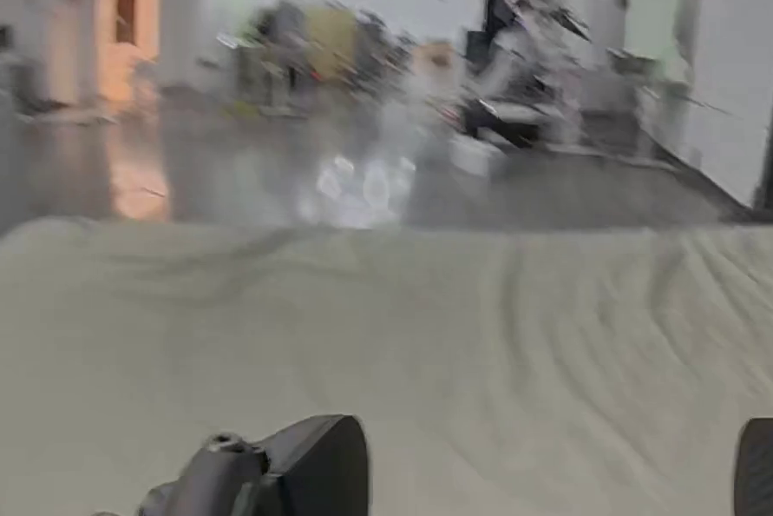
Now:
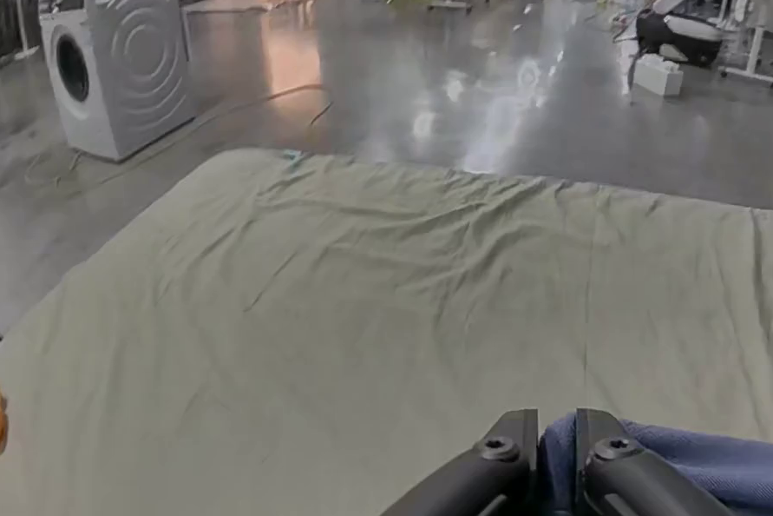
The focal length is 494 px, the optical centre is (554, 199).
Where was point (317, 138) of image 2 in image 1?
hidden
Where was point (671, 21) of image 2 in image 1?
[492, 106]
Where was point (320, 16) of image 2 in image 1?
[161, 129]
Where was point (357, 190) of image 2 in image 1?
[134, 243]
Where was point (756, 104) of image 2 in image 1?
[584, 177]
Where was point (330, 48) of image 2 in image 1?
[170, 158]
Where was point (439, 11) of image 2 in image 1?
[275, 120]
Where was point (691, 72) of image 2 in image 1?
[515, 154]
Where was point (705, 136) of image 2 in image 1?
[532, 211]
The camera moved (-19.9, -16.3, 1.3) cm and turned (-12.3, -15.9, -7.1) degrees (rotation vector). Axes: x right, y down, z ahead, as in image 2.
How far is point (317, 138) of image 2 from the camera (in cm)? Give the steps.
Match in image 1: hidden, so can't triangulate
Estimated depth ≈ 218.3 cm
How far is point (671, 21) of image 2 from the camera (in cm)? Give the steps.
Match in image 1: (492, 106)
Lens distortion: too large to triangulate
Estimated depth ≈ 367.6 cm
